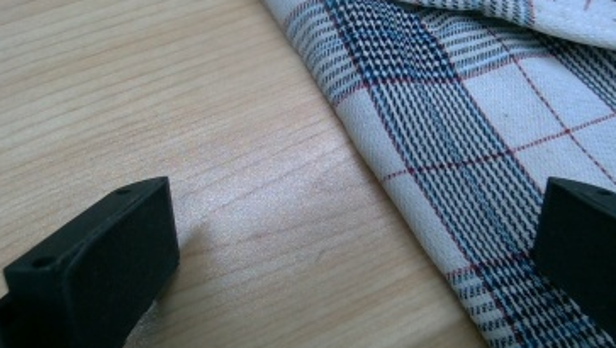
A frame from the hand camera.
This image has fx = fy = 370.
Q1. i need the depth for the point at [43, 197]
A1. 0.108 metres

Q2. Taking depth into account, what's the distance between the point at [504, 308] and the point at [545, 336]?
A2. 0.010 metres

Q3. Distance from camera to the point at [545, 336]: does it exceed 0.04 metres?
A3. yes

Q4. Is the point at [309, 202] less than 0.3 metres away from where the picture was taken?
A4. yes

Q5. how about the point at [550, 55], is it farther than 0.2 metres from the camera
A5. no

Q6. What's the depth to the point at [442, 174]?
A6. 0.102 metres

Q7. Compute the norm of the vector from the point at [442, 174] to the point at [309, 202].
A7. 0.038 metres

